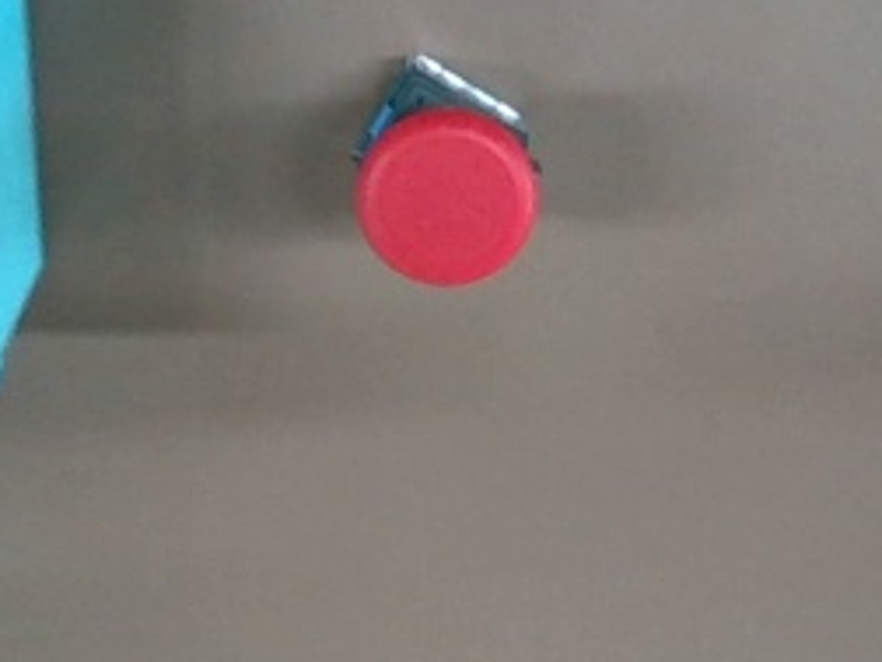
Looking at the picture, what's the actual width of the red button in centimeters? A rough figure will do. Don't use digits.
four centimetres
